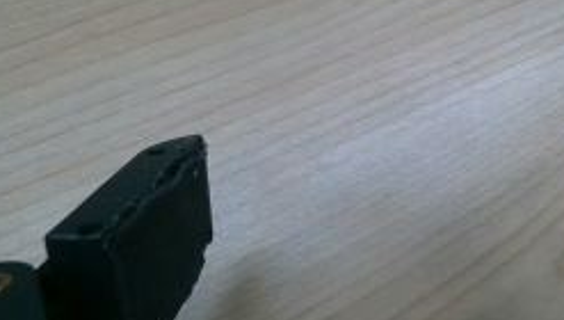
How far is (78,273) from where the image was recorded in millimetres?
68

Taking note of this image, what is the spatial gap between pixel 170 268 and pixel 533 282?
8.2 cm

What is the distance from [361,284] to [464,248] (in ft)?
0.087

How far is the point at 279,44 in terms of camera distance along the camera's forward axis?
0.483 feet

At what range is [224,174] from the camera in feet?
0.424

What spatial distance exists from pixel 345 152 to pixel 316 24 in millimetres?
45

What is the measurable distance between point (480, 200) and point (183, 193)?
0.076 meters

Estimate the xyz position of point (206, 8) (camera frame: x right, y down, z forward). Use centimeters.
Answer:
(-2.3, -4.8, 15.6)

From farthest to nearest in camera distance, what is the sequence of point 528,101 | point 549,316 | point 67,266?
point 528,101
point 549,316
point 67,266

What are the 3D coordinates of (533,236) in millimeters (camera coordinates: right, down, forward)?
(61, 19, 115)

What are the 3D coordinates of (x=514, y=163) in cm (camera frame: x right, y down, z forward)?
(6.2, 0.1, 12.4)

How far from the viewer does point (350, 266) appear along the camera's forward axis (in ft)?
0.381

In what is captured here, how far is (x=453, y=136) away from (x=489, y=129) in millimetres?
11

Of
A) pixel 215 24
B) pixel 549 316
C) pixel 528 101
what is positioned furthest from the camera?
pixel 215 24

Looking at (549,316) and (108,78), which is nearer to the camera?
(549,316)

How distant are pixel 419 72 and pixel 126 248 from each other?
10.0 cm

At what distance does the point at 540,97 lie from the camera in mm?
133

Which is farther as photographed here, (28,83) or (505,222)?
(28,83)

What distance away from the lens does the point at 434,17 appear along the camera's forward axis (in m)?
0.148

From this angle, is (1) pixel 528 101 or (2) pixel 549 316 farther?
(1) pixel 528 101

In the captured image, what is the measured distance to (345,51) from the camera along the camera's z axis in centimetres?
14.4

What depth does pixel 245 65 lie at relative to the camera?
0.474 ft

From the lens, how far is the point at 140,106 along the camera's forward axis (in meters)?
0.141
